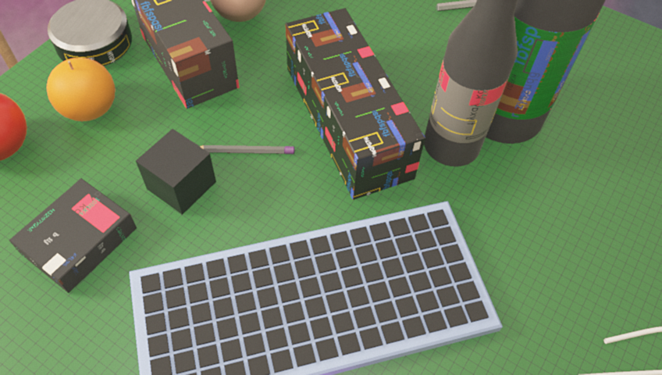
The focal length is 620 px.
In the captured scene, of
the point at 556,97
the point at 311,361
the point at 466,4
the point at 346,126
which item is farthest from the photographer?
the point at 466,4

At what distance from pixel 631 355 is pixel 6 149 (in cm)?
60.0

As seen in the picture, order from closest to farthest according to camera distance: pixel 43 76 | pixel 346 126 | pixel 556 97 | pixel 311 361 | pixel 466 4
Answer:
pixel 311 361
pixel 346 126
pixel 556 97
pixel 43 76
pixel 466 4

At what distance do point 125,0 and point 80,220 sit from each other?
0.33 meters

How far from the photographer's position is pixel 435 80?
69.9cm

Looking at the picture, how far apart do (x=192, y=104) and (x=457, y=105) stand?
0.28 meters

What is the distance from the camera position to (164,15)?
642 millimetres

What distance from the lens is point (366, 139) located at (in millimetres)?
563

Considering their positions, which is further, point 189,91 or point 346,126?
point 189,91

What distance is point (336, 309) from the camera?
1.733 ft

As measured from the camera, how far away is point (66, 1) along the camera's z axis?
76.29 inches

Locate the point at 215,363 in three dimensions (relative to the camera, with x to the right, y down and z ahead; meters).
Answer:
(-0.094, 0.142, 0.501)

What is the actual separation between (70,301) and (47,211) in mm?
85

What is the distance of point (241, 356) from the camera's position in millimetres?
504

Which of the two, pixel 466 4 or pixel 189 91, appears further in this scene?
pixel 466 4

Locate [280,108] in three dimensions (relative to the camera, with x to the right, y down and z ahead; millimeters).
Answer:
(-54, -85, 670)

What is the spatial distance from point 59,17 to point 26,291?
1.031 feet

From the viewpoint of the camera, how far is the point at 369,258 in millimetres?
555

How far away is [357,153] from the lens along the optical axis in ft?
1.82

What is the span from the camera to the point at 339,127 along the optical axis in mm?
573

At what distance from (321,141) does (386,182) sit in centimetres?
8.9

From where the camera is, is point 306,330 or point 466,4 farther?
point 466,4

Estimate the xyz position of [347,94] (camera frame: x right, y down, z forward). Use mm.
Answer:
(16, -88, 592)
